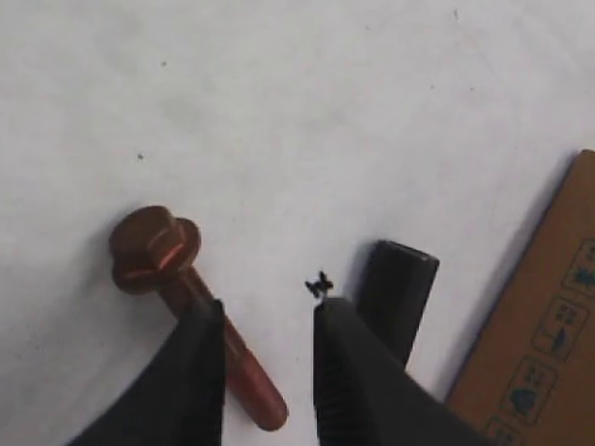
Q: Judging from the image, how far is the rusty bolt @ 174,264 from the surface at 419,420?
(1) 70 millimetres
(2) 33 millimetres
A: 1
Q: i need the depth for the surface at 443,82
(1) 419 millimetres
(2) 87 millimetres
(3) 39 millimetres
(4) 191 millimetres
A: 4
Q: Say which is more distant from the camera: the rusty bolt @ 174,264 or the black sleeve @ 399,283.
(1) the rusty bolt
(2) the black sleeve
A: 2
Q: What depth would a depth sensor at the camera report for the surface at 183,196?
(1) 303 millimetres
(2) 77 millimetres
(3) 601 millimetres
(4) 153 millimetres
A: 4
Q: How far away does the surface at 166,353 sit from the point where this was shot?
(1) 202 millimetres
(2) 99 millimetres
A: 2
